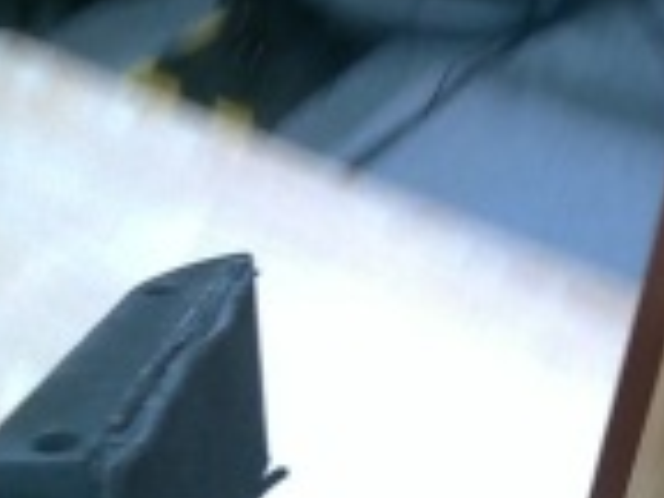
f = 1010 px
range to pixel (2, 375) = 26.6cm
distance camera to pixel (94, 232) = 25.5cm
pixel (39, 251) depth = 25.5cm
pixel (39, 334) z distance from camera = 25.5cm
